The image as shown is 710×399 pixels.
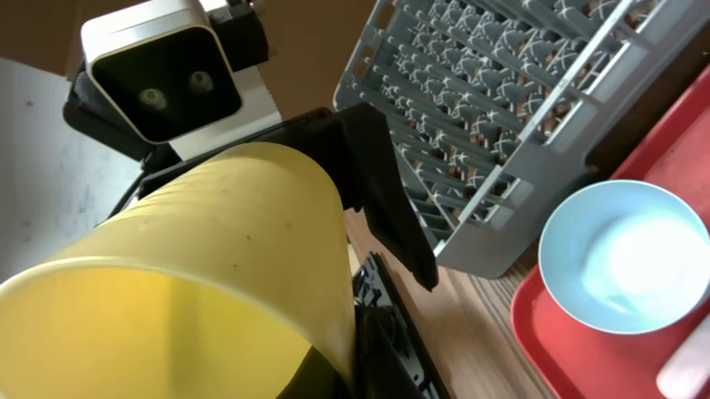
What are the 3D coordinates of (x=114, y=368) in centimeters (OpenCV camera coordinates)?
(-6.3, 4.5, 9.5)

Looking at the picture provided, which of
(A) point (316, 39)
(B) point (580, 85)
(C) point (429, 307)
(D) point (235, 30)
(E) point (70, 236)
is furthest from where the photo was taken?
(E) point (70, 236)

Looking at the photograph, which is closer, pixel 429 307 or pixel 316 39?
pixel 429 307

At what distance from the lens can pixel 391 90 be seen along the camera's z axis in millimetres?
650

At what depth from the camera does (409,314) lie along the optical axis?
54.3cm

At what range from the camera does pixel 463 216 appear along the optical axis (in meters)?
0.355

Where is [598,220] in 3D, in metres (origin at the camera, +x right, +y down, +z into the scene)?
(0.223, 0.019, 0.322)

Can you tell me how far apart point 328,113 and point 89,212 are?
3390 millimetres

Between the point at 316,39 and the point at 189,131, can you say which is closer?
the point at 189,131

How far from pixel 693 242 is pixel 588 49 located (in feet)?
0.546

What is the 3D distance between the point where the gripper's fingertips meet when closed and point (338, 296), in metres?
0.019

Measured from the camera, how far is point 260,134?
0.167 meters

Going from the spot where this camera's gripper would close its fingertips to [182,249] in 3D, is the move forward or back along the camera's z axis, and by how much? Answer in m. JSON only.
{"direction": "back", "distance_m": 0.031}

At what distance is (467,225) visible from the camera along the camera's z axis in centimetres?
35.8

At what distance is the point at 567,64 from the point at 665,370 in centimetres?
29.1

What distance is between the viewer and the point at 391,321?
0.520 m

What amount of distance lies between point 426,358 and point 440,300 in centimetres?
7.9

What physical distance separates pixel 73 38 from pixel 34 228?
2.935 meters

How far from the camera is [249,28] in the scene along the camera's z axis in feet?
0.456

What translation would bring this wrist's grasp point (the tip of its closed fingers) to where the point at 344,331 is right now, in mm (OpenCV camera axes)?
(-1, -7, -21)

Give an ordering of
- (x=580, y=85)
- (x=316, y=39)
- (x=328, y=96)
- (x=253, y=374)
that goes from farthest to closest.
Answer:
(x=328, y=96) → (x=316, y=39) → (x=580, y=85) → (x=253, y=374)

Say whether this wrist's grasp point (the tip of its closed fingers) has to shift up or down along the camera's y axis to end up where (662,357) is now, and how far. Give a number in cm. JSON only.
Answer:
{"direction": "down", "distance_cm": 8.6}

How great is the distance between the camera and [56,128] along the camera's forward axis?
2.440 meters

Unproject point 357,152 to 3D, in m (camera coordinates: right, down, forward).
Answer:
(0.003, -0.020, 0.152)

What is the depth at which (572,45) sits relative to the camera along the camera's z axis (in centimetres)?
38.3

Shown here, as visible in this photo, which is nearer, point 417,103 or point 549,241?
point 549,241

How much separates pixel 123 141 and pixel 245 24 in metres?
0.135
